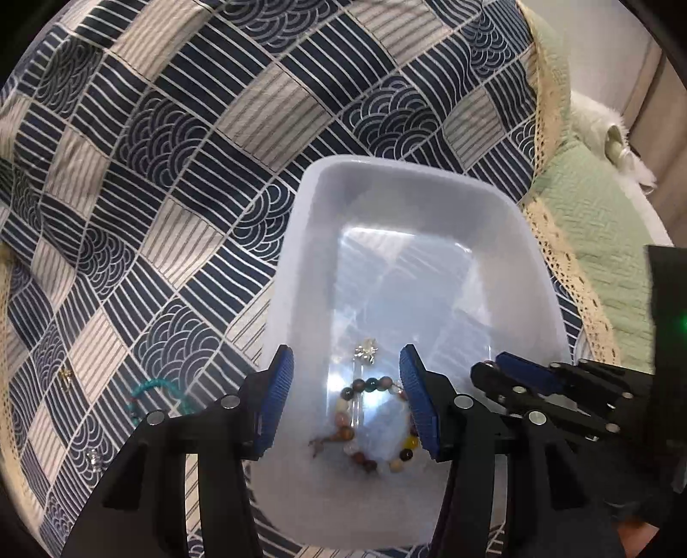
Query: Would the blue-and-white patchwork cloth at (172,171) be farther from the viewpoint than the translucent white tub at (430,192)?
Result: No.
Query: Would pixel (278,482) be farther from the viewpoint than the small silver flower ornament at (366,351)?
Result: No.
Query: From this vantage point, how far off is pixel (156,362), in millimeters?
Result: About 176 millimeters.
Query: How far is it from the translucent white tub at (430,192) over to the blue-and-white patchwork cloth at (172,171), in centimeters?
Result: About 24.0 centimeters.
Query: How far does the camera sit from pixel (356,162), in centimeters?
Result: About 21.8 centimeters.
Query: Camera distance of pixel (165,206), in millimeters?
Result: About 200 millimeters.
